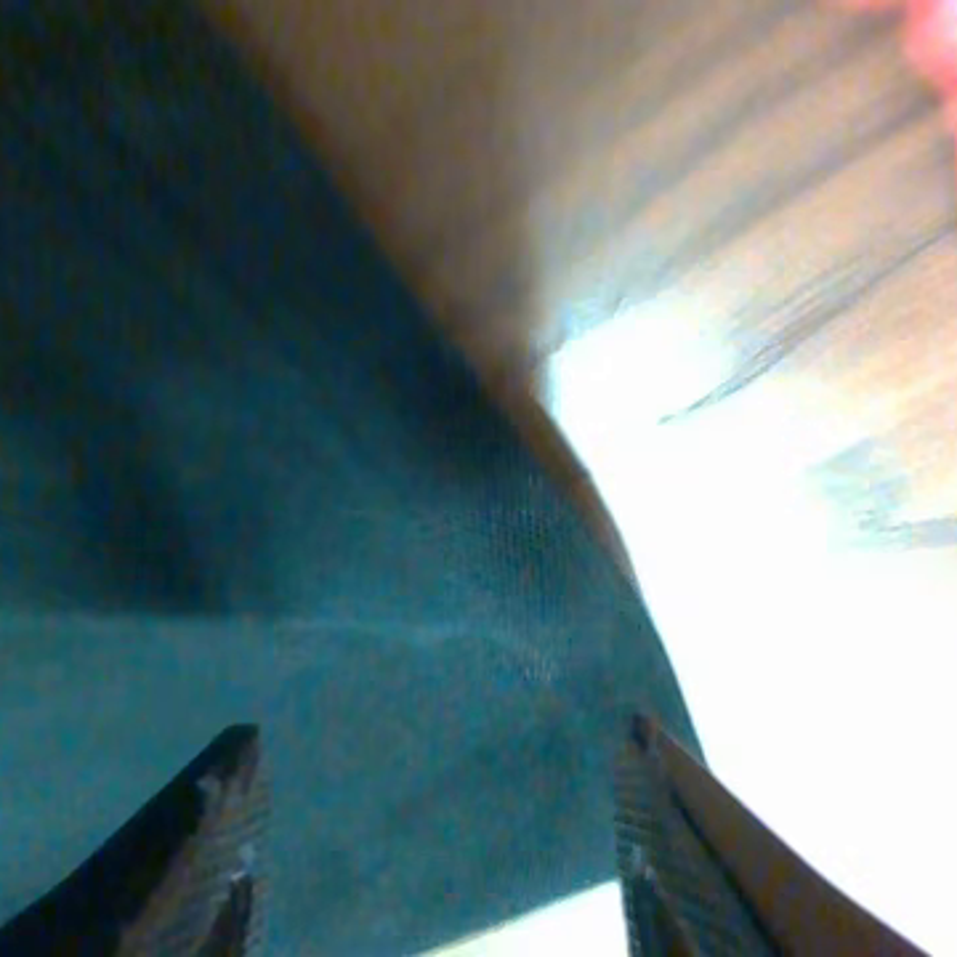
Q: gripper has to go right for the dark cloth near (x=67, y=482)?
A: No.
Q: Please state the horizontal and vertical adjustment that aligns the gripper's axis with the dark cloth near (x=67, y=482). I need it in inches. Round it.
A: 2 in left / 1 in up.
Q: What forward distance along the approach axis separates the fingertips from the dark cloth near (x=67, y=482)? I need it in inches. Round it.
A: 1 in forward.
